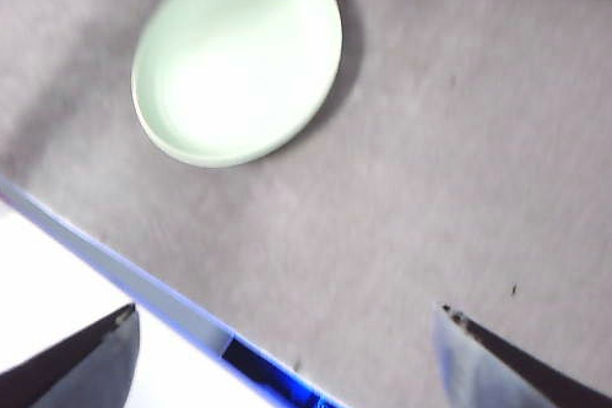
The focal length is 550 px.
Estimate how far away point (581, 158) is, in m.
0.380
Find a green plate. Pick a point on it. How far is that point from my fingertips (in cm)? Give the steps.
Where the fingertips would meet: pixel (296, 318), depth ≈ 13.4 cm
Green plate: pixel (239, 50), depth ≈ 50.4 cm
Forward = object depth - fingertip depth = 50.4 - 13.4 = 37.0 cm
Right of the fingertips ≈ -5.2 cm
Down from the fingertips ≈ -17.3 cm
Total distance = √(forward² + right² + down²) = √(37.0² + (-5.2)² + (-17.3)²) = 41.2 cm
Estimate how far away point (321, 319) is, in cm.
41.5
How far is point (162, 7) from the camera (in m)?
0.518
